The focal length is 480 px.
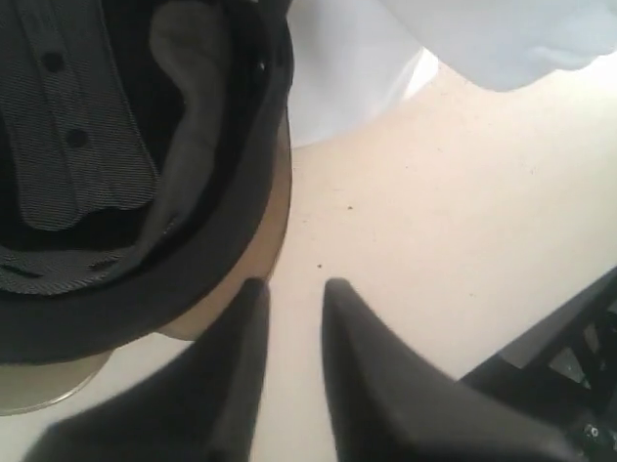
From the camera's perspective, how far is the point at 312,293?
14.30 inches

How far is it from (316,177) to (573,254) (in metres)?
0.255

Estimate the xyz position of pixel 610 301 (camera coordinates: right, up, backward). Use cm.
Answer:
(31.6, -7.3, -51.4)

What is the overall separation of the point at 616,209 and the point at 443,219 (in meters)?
0.197

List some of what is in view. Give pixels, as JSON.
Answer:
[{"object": "helmet", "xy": [113, 192]}, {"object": "tinted visor", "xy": [273, 207]}]

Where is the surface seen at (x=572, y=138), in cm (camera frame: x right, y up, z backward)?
(25.5, 9.0, -46.7)

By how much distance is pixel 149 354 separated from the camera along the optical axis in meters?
0.328

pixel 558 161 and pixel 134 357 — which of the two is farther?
pixel 558 161

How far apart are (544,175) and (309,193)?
23.1 cm

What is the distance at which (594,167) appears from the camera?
0.472 m

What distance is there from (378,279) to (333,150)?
109mm

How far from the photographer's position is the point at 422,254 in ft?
1.296

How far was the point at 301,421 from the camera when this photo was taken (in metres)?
0.348

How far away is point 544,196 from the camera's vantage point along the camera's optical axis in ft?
1.458

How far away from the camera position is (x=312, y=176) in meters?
0.377

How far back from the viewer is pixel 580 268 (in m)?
0.447
